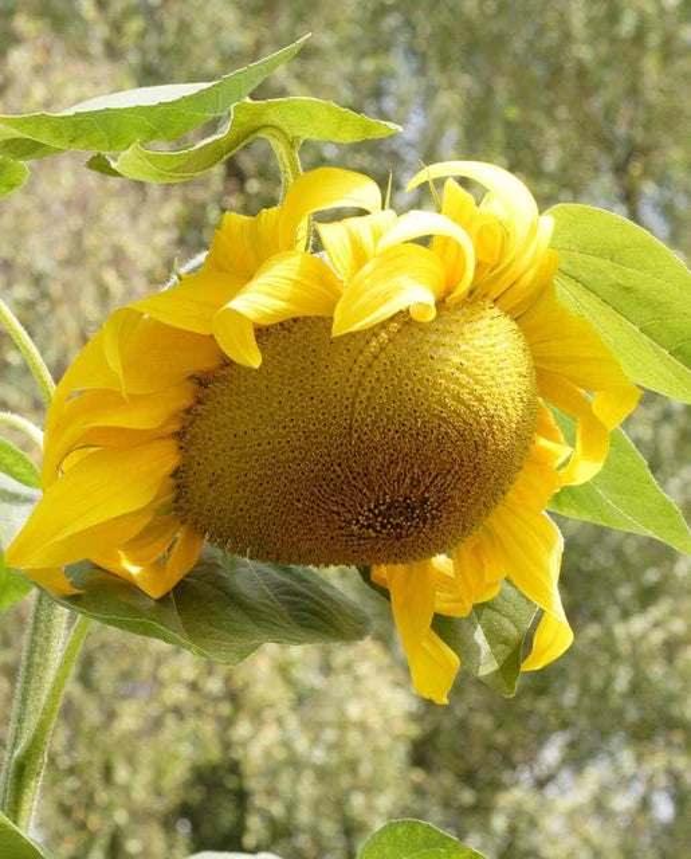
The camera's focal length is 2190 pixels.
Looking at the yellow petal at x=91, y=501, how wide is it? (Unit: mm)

40

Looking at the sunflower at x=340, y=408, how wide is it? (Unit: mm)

265

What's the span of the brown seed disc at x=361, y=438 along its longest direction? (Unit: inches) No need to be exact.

7

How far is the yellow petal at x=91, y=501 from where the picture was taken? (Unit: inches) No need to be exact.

39

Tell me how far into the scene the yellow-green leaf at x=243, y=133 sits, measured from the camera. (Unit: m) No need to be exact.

0.98

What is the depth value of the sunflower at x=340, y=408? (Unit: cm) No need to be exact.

98

